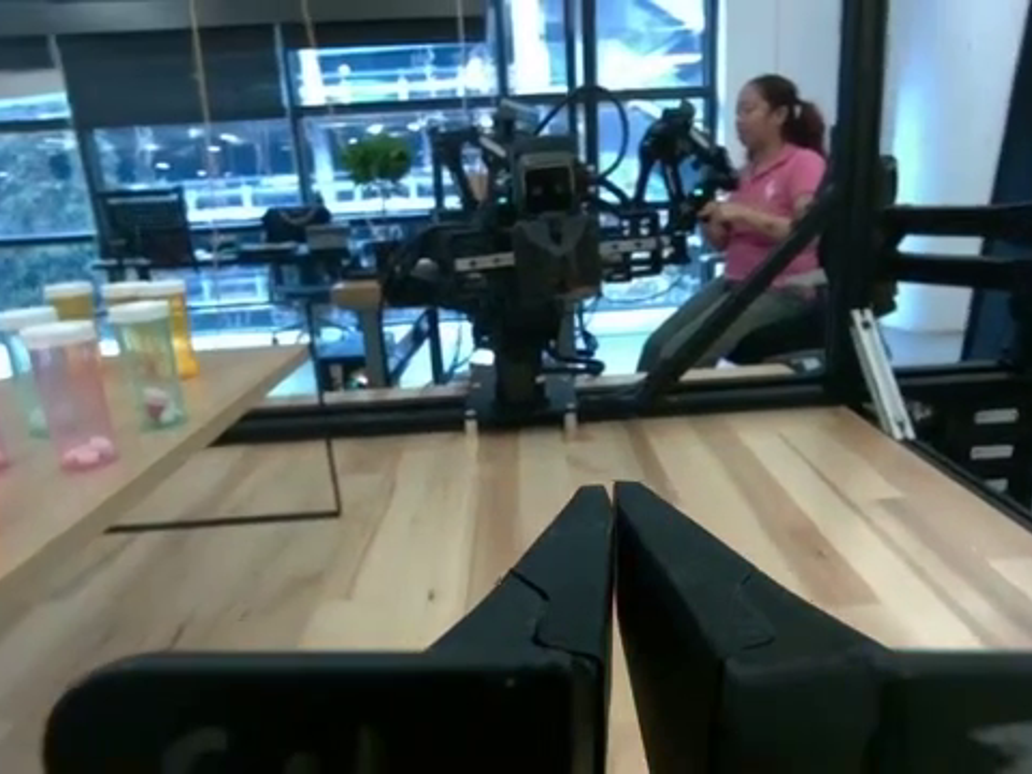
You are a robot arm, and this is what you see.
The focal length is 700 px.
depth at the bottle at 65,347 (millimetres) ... 285
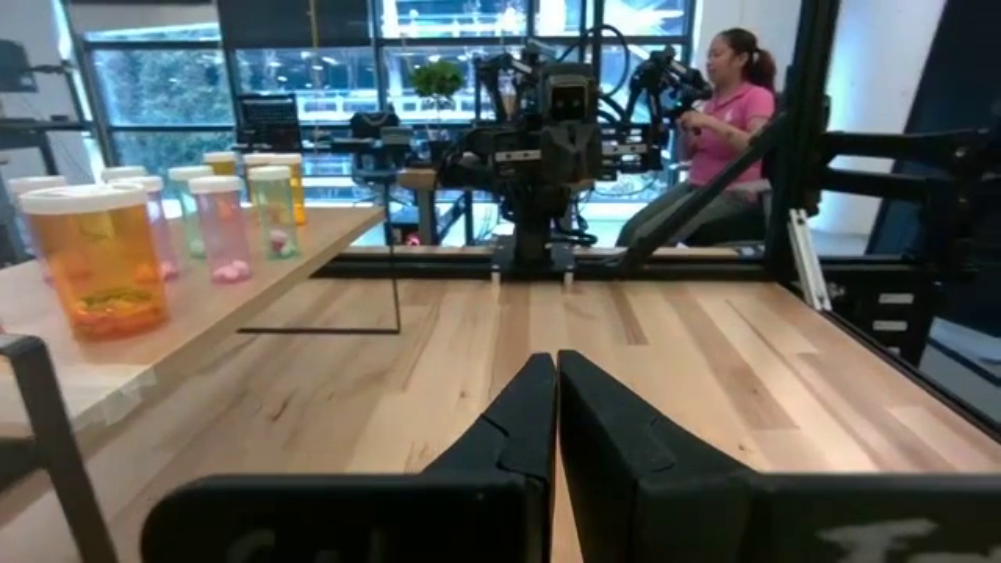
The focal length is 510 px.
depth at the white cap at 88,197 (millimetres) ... 211
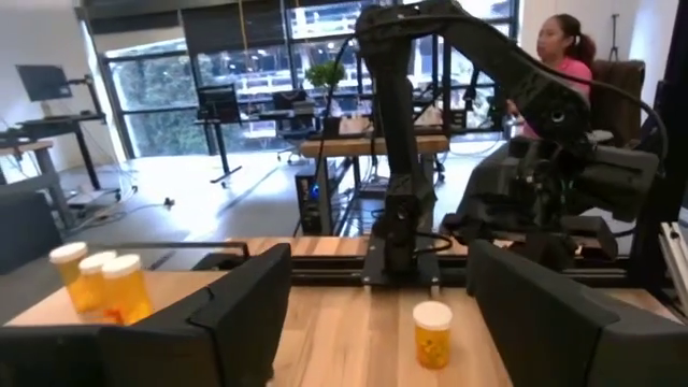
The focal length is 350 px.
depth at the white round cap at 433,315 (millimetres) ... 405
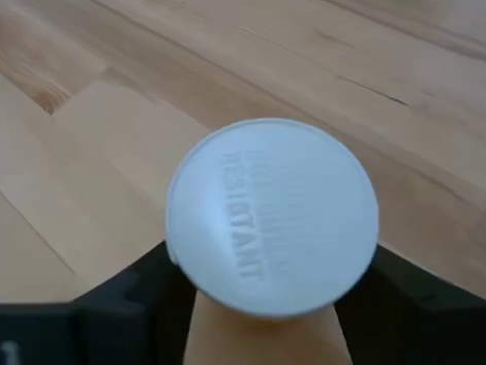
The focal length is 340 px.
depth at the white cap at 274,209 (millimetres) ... 71
